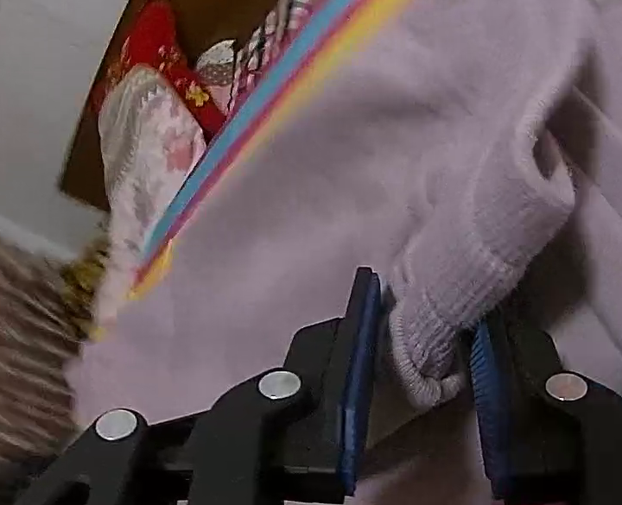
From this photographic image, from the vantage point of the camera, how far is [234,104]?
1492 mm

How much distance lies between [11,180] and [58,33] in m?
0.927

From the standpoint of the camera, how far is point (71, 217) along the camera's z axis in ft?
8.264

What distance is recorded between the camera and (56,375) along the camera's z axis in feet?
7.468

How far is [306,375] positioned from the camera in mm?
92

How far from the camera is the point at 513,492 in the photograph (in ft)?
0.221

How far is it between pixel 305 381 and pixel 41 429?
2.488 meters

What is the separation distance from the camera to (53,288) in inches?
99.07

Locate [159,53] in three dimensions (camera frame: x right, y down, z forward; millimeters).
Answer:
(-490, -586, 1528)

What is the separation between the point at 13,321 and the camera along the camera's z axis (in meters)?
2.282

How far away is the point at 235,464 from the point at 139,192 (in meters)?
1.631

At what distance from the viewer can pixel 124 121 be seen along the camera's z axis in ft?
5.043

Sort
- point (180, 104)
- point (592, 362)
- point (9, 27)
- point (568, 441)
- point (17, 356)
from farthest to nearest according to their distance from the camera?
point (17, 356), point (9, 27), point (180, 104), point (592, 362), point (568, 441)

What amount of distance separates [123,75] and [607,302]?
1.713m

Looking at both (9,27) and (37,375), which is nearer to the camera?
(9,27)

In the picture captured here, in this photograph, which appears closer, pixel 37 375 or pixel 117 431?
pixel 117 431

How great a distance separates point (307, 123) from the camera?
0.643 feet

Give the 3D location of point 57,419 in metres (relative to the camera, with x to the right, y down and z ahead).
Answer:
(-1.177, 0.789, 2.166)

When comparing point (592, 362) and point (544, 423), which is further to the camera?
point (592, 362)

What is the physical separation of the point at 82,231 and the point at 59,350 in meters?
0.620

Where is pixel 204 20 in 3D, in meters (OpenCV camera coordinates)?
(-0.383, -0.751, 1.642)

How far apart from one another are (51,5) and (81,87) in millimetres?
365

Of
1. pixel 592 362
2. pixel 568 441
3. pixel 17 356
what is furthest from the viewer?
pixel 17 356
